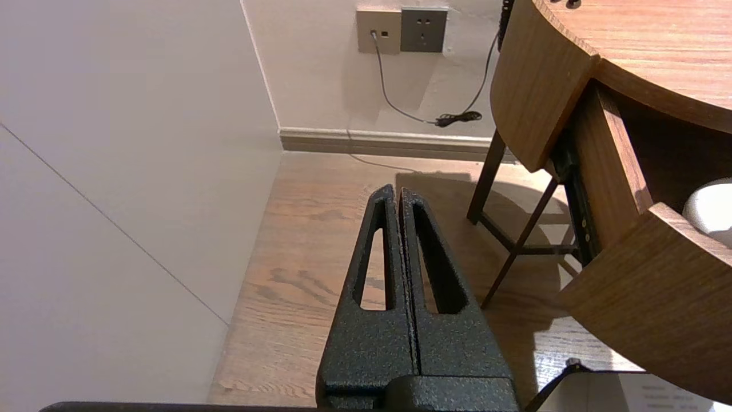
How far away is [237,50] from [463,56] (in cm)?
44.8

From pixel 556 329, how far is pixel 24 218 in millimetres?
821

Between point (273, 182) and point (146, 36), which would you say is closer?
point (146, 36)

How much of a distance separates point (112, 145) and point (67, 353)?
234 millimetres

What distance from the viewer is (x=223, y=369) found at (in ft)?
2.281

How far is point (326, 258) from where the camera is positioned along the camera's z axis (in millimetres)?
830

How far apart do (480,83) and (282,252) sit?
570mm

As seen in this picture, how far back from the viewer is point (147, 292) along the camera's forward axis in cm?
51.1

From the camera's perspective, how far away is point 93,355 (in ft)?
1.392

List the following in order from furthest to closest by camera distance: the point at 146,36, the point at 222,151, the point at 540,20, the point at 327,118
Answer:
the point at 327,118
the point at 222,151
the point at 146,36
the point at 540,20

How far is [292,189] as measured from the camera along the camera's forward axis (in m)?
0.942

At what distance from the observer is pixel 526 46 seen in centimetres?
37.2

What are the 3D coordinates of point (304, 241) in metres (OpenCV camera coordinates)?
(-0.141, 0.068, 0.856)

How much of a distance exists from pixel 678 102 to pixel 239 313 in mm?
748

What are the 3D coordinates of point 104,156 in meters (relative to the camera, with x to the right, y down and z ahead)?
(-0.302, -0.064, 0.427)

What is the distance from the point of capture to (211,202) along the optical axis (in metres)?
0.663

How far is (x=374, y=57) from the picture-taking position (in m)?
0.776

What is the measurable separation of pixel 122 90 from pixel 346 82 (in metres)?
0.486

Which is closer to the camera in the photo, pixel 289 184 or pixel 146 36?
pixel 146 36

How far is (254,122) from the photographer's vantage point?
0.815m

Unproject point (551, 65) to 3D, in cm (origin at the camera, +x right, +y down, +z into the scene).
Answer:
(17.4, -13.7, 34.7)

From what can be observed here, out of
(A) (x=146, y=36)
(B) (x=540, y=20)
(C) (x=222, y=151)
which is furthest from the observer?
(C) (x=222, y=151)

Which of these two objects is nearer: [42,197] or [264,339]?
[42,197]
